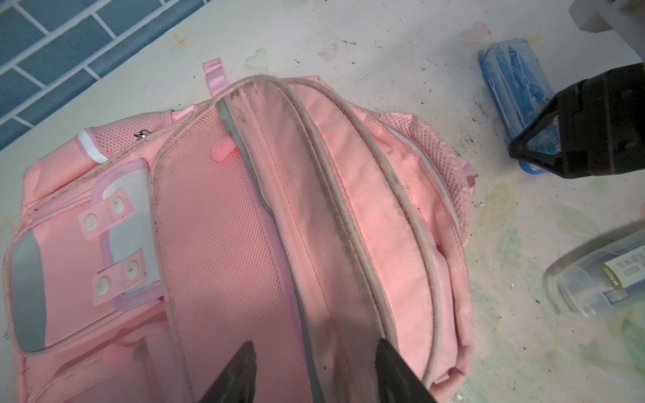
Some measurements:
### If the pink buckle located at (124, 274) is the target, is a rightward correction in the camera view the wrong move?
yes

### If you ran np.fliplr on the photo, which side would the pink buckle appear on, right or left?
right

